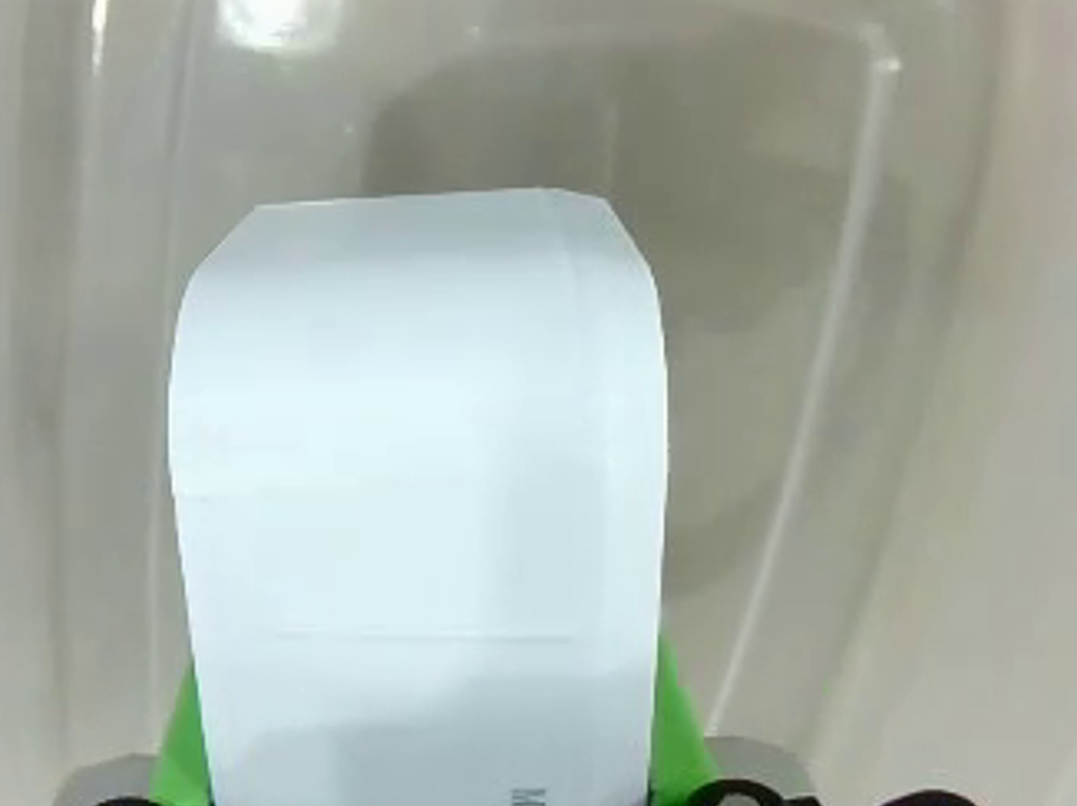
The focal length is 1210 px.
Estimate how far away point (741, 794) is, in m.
0.11
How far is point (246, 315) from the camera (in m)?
0.10
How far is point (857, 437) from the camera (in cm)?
20.7
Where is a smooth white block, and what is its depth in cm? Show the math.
Position in the image: (417, 381)
Edge pixels: (193, 632), (655, 632)
Size in the image = 655 - 193 = 462 px
Real size: about 4.2 cm
Depth = focal length * real size / size in the image = 1210 * 4.2 / 462 = 11.0 cm
